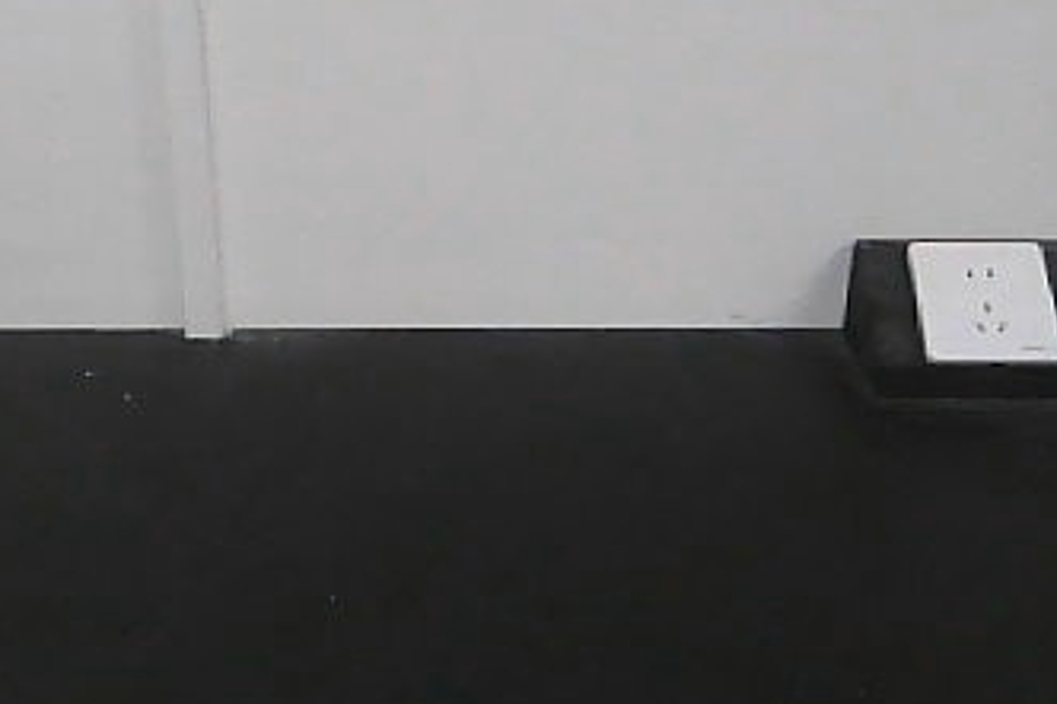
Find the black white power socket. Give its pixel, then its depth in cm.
(921, 316), 99.0 cm
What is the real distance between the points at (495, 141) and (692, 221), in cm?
14.2
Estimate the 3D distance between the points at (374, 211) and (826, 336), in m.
0.314
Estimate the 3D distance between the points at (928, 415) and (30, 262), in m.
0.592
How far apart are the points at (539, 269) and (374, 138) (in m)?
0.143
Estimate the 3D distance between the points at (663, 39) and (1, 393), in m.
0.483
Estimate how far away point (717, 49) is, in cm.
98.4
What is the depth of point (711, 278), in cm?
105.0
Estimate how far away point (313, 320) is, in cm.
106.8
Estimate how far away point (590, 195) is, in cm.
103.0
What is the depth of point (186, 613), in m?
0.817
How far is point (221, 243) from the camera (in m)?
1.039
